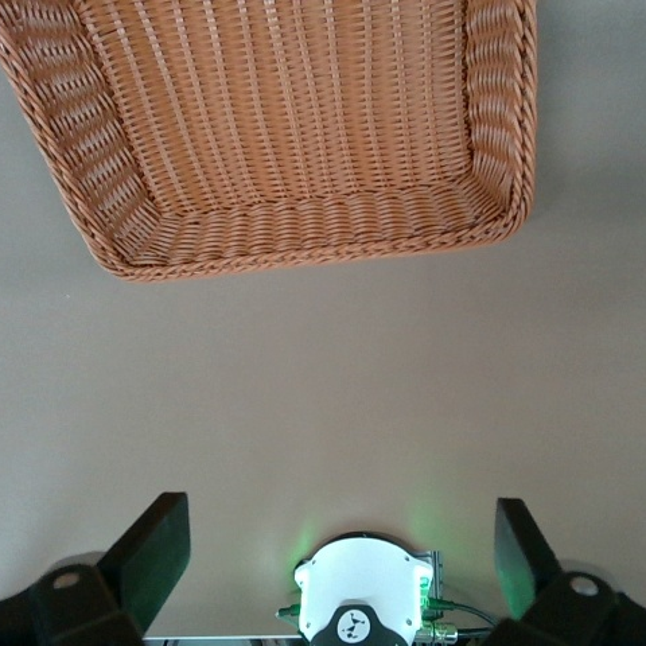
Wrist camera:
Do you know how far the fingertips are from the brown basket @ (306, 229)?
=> ~29.9 centimeters
